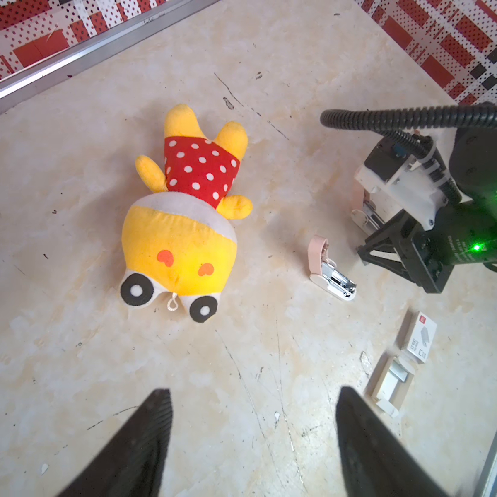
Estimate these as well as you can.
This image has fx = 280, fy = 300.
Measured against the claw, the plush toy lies left.
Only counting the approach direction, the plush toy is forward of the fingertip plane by 0.173 metres.
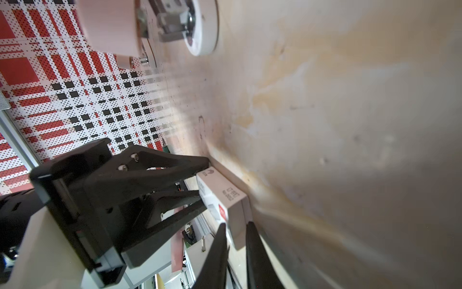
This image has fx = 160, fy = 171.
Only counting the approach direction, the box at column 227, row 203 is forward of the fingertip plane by 0.006 metres.
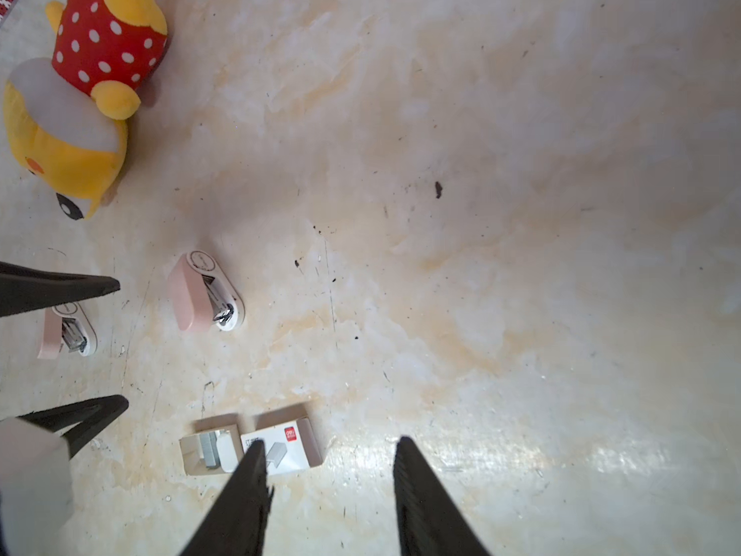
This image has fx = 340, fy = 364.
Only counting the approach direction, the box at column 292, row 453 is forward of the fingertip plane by 0.090 metres.
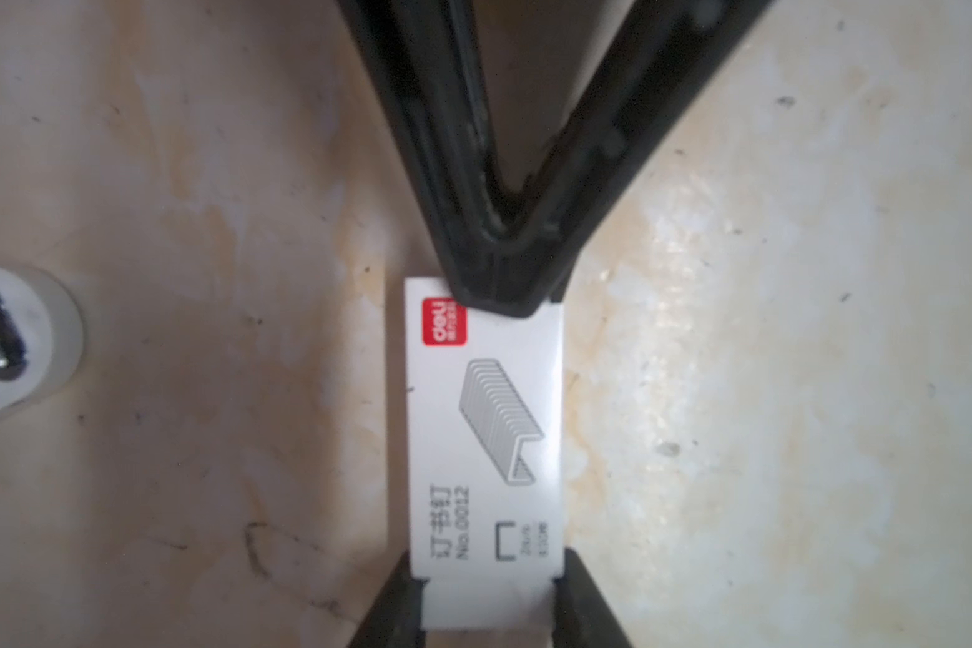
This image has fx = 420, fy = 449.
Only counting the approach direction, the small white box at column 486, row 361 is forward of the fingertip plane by 0.007 metres.
